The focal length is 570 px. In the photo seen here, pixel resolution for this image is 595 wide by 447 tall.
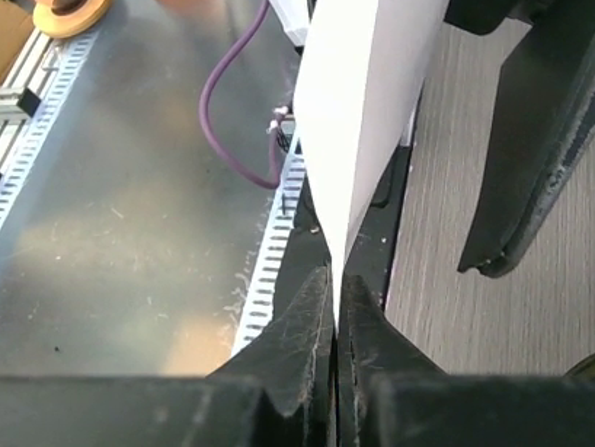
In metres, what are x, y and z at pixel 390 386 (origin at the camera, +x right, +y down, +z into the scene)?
(0.006, 0.010, 0.036)

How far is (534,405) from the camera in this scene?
3.2cm

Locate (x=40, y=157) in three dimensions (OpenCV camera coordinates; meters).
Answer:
(-0.315, -0.081, 0.725)

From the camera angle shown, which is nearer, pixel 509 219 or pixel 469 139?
pixel 509 219

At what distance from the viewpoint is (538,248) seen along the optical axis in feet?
1.517

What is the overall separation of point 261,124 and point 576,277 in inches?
14.14

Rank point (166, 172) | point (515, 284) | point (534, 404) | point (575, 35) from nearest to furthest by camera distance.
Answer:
point (534, 404)
point (575, 35)
point (515, 284)
point (166, 172)

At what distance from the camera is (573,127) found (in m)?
0.126

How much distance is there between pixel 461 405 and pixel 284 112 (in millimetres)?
604

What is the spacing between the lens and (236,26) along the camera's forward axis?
72.1 centimetres

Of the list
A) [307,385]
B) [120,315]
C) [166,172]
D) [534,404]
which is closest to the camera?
[534,404]

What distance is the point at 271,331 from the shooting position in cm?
10.1

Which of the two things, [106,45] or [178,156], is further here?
[106,45]

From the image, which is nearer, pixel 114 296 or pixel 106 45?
pixel 114 296

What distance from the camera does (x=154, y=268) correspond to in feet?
1.924

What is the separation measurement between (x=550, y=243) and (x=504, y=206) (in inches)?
14.00

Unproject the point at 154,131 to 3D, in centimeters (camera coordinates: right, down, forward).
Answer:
(-16.5, -10.7, 68.0)

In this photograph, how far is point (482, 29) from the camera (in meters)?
0.175

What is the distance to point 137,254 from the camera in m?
0.603

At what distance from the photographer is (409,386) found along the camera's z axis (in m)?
0.034

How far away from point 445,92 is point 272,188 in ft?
0.661

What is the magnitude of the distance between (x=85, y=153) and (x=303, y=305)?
0.647m

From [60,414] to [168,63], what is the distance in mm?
742
